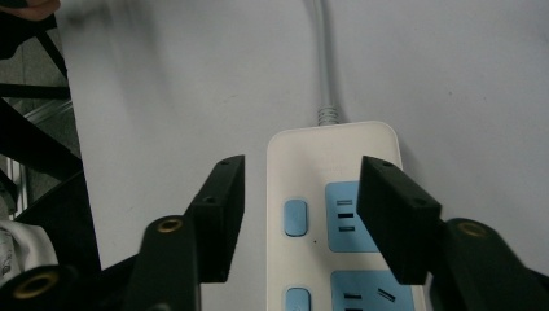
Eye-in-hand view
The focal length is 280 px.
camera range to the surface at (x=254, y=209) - 18.1 cm
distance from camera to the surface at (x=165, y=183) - 20.5 cm
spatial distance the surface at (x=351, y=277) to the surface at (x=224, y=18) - 22.6 cm
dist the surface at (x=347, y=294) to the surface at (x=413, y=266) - 6.4 cm
